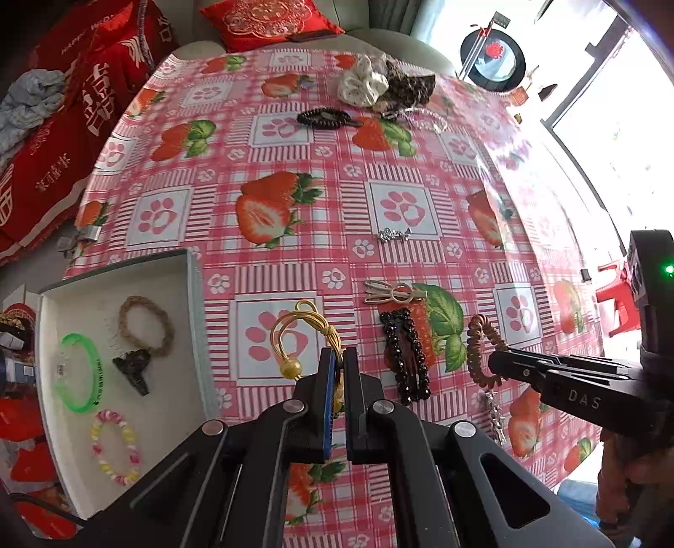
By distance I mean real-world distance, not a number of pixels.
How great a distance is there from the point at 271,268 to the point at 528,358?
0.212 meters

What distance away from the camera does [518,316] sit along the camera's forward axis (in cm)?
23.8

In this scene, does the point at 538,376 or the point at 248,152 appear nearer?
the point at 538,376

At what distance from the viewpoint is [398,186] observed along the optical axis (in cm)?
26.3

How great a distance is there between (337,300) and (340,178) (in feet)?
0.426

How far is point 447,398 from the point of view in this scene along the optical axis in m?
0.201

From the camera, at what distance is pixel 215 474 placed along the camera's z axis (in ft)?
0.161

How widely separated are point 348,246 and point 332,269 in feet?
0.090

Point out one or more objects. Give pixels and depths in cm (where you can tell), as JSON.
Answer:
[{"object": "white tray", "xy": [127, 274], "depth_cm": 16.9}, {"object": "yellow cord hair tie", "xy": [308, 334]}]

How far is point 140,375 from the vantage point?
0.156 m

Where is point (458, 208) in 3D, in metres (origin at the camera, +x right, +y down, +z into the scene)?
(0.138, -0.093, 0.270)

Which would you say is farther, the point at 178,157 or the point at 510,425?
the point at 178,157

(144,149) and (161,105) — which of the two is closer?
(144,149)

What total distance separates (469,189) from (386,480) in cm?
33.2

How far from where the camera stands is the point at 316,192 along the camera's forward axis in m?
0.242

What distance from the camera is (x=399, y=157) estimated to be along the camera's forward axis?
279 millimetres

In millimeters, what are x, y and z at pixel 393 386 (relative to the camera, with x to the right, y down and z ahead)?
(44, 80, 198)

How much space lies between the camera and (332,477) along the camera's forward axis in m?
0.169
